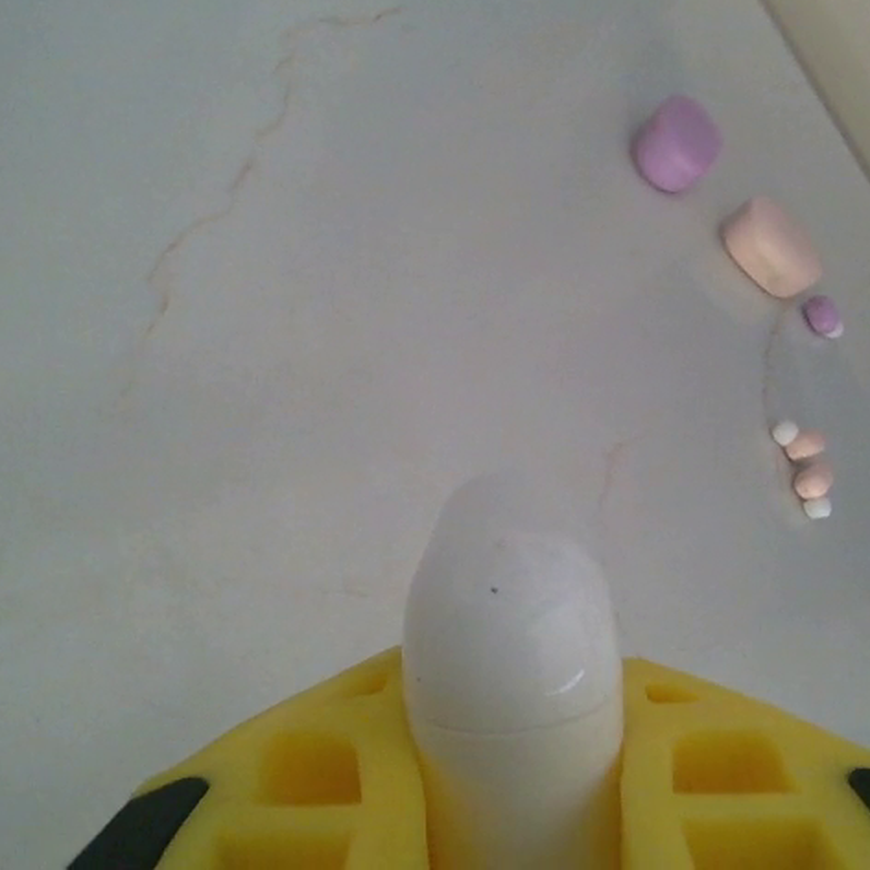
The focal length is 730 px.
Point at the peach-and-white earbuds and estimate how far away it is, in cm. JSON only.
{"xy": [806, 469], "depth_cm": 34.4}
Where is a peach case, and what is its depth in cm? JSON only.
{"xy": [773, 244], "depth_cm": 38.3}
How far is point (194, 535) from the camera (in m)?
0.184
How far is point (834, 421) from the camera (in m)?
0.389
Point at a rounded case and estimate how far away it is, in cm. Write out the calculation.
Pixel: (513, 651)
Endpoints: (404, 672), (622, 672)
Apparent size = 622 - 404 = 218 px
Actual size ≈ 2.1 cm
Depth = focal length * actual size / apparent size = 730 * 2.1 / 218 = 7.0 cm
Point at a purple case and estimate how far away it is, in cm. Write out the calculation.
Pixel: (677, 141)
Endpoints: (650, 120), (704, 174)
Apparent size = sqrt((704 - 650)^2 + (174 - 120)^2) = 76 px
Actual size ≈ 4.0 cm
Depth = focal length * actual size / apparent size = 730 * 4.0 / 76 = 38.4 cm
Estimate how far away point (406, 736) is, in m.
0.069
